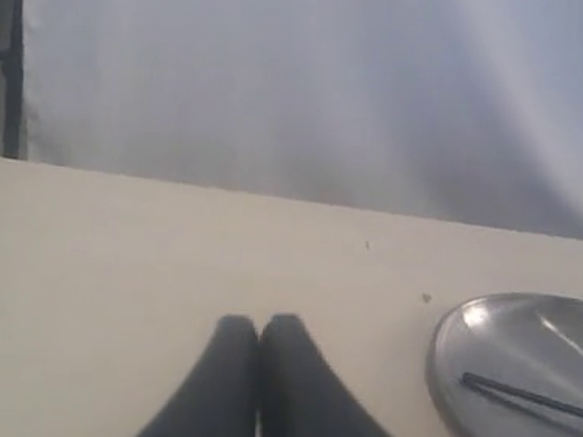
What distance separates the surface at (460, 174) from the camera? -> around 122.2 cm
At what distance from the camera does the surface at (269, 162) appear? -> around 117.3 cm
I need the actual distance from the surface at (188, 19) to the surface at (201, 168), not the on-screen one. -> around 23.0 cm
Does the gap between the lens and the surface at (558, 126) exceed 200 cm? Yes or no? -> no
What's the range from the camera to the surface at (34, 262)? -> around 54.7 cm
